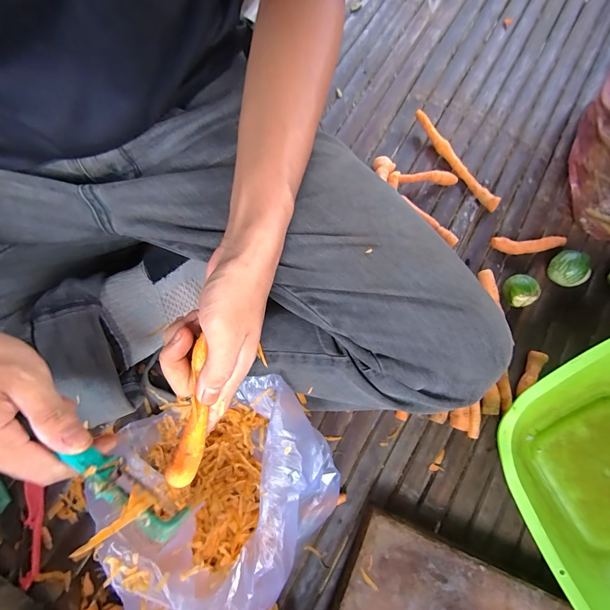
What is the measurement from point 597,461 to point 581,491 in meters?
0.039

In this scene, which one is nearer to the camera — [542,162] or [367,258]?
[367,258]

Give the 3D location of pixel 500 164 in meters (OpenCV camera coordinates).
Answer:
(0.284, -0.202, 0.474)

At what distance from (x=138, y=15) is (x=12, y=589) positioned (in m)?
0.523

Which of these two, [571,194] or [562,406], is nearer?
[562,406]

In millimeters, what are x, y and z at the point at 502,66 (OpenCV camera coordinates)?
(309, -370, 513)

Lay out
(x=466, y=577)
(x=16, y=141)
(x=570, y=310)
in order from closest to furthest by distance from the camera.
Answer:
(x=16, y=141)
(x=466, y=577)
(x=570, y=310)

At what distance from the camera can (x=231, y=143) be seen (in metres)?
0.305

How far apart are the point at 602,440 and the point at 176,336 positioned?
473 mm

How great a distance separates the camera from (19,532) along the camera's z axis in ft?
1.138

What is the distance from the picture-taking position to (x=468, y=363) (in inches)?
10.00

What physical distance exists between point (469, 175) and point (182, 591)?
1.802 ft

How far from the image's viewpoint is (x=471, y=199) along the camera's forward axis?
0.456 meters

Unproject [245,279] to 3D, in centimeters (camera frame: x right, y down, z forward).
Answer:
(-4.1, -1.7, 22.8)

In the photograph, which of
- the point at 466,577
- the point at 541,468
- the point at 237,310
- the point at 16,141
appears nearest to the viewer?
the point at 237,310

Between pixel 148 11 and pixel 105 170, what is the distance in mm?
134

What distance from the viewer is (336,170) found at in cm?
29.5

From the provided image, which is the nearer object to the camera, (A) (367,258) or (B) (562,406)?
(A) (367,258)

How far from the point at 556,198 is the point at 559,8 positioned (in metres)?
0.358

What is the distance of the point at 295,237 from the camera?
283 mm

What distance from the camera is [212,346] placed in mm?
213

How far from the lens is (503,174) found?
0.468m

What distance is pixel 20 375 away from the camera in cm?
20.4
